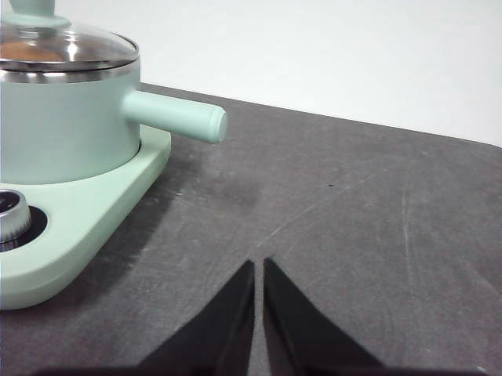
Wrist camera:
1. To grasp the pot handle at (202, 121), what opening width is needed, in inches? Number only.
1.1
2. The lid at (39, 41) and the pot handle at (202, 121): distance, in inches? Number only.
5.0
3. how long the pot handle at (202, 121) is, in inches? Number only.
3.4
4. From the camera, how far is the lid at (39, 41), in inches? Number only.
9.9
